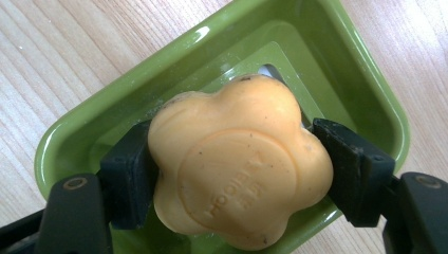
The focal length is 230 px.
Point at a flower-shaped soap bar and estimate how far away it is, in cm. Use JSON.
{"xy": [244, 164], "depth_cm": 6.0}
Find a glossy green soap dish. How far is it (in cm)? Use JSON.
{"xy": [292, 37], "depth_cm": 10.2}
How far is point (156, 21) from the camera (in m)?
0.12
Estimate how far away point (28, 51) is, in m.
0.11
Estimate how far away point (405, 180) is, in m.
0.06
